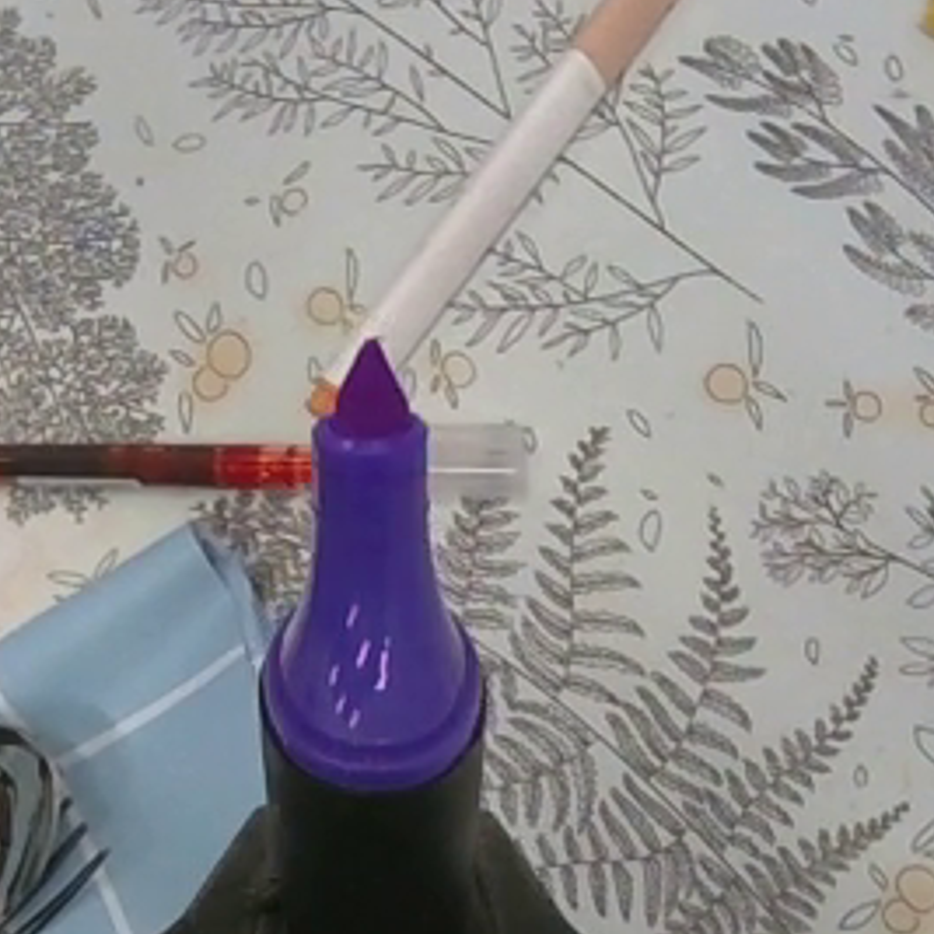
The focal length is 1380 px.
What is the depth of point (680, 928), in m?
0.268
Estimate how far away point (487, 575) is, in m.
0.285
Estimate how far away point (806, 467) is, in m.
0.273
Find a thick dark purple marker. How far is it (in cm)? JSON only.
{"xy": [376, 669], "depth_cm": 9.3}
